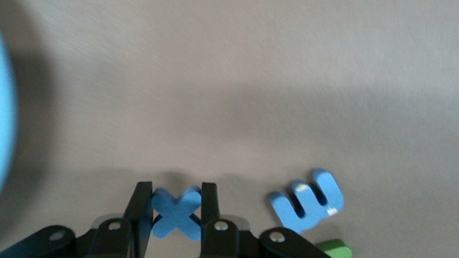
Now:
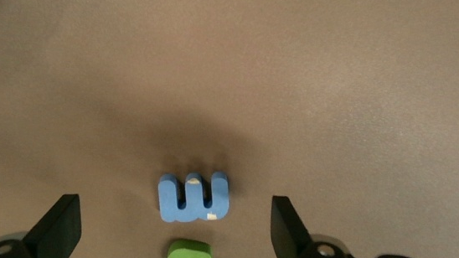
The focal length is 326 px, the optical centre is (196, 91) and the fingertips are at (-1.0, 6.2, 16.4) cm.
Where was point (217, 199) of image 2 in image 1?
[329, 193]
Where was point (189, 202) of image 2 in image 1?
[306, 208]
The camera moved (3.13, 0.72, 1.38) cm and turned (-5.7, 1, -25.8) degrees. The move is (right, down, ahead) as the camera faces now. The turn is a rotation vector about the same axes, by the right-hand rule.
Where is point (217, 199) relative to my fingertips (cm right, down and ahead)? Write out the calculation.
In image 1: (329, 193)
Lens distortion: small
With the camera's turn undone = (329, 193) rotated by (5.7, -1, 25.8) degrees = (270, 203)
Parallax in x = 270 - 217 = 53 px
Pixels from centre = 270 - 196 = 74 px
Depth = (focal length * move right - pixels from centre * move ahead) / parallax = (326 * 3.13 - 74 * 1.38) / 53 = (1020.38 - 102.12) / 53 = 918.26 / 53 = 17.3 cm
Right of the camera = (x - centre x) * depth / focal length = (217 - 196) * 17.3 / 326 = 1.1 cm
Down from the camera = (y - centre y) * depth / focal length = (199 - 91) * 17.3 / 326 = 5.7 cm
From the fingertips = (right, down, depth) - fingertips = (1.1, 5.7, 17.3) - (-1.0, 6.2, 16.4) = (2.1, -0.5, 0.9) cm
Would the fingertips close on that exact spot? maybe
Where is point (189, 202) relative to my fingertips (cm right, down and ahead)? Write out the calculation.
In image 1: (306, 208)
Lens distortion: small
With the camera's turn undone = (306, 208) rotated by (5.7, -1, 25.8) degrees = (244, 206)
Parallax in x = 244 - 189 = 55 px
Pixels from centre = 244 - 196 = 48 px
Depth = (focal length * move right - pixels from centre * move ahead) / parallax = (326 * 3.13 - 48 * 1.38) / 55 = (1020.38 - 66.24) / 55 = 954.14 / 55 = 17.3 cm
Right of the camera = (x - centre x) * depth / focal length = (189 - 196) * 17.3 / 326 = -0.4 cm
Down from the camera = (y - centre y) * depth / focal length = (202 - 91) * 17.3 / 326 = 5.9 cm
From the fingertips = (right, down, depth) - fingertips = (-0.4, 5.9, 17.3) - (-1.0, 6.2, 16.4) = (0.6, -0.3, 0.9) cm
Would the fingertips close on that exact spot? maybe
